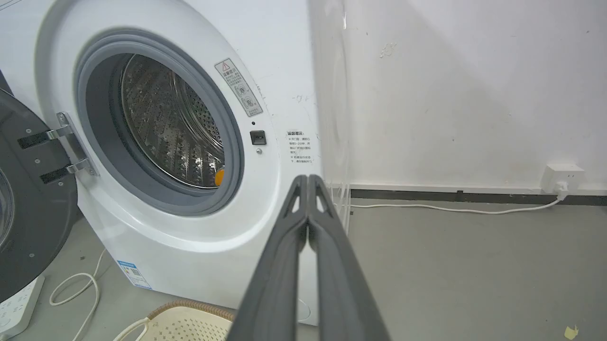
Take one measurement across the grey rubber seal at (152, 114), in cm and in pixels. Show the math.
Real size ≈ 32.8 cm
Edges: (101, 36), (215, 210)
Size in pixels = sqrt((215 - 101)^2 + (210 - 36)^2) = 208 px
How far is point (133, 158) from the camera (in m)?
0.517
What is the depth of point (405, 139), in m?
0.797
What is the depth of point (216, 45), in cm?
29.5
